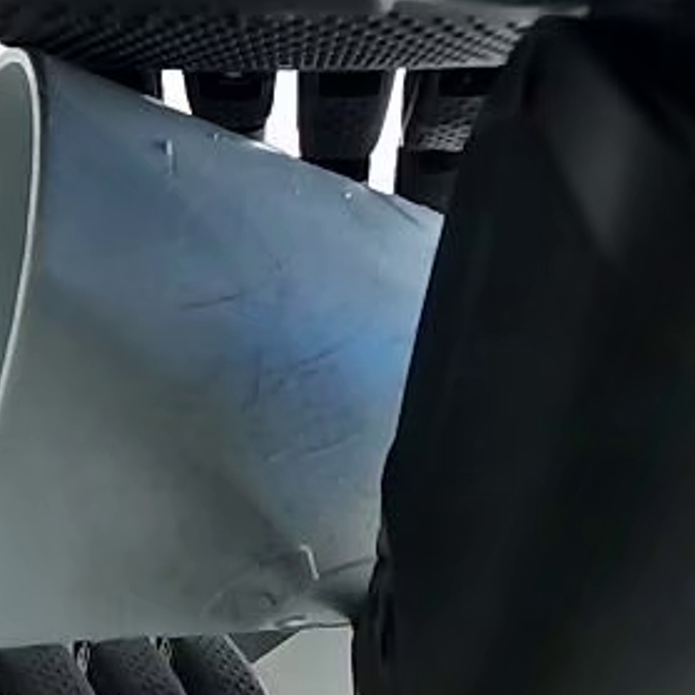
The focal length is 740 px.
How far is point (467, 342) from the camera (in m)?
0.064
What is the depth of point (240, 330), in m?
0.086
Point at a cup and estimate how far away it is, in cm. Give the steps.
Pixel: (173, 387)
Opposite edges: (94, 638), (200, 121)
Size in the image = sqrt((200 - 94)^2 + (638 - 121)^2) = 528 px
Real size: about 6.3 cm
Depth = focal length * real size / size in the image = 740 * 6.3 / 528 = 8.8 cm
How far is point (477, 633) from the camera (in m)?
0.066
